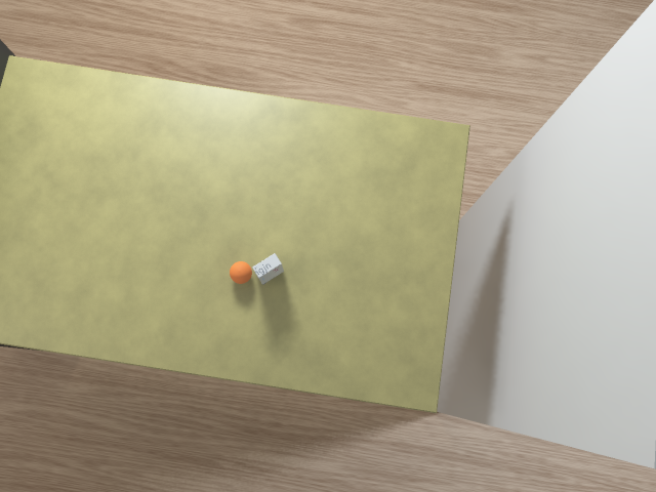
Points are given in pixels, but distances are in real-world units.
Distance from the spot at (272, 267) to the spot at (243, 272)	7 cm
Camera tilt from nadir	12°
